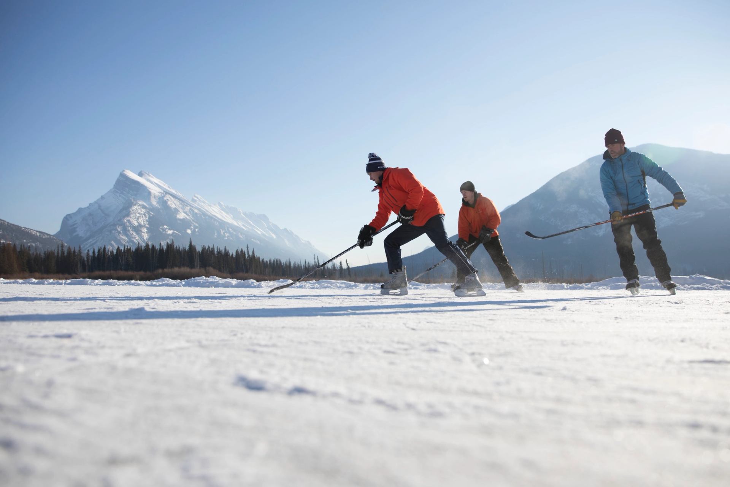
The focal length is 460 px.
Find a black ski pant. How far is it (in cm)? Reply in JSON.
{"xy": [434, 236], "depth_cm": 476.4}
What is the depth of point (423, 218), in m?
4.736
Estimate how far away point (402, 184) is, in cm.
466.9
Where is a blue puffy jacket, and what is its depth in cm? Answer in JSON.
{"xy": [630, 180], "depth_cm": 471.1}
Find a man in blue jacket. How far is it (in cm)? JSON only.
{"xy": [634, 200], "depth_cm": 468.8}
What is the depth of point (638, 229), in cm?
460.4
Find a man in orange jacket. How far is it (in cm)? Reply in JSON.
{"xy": [411, 225], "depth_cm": 491.5}
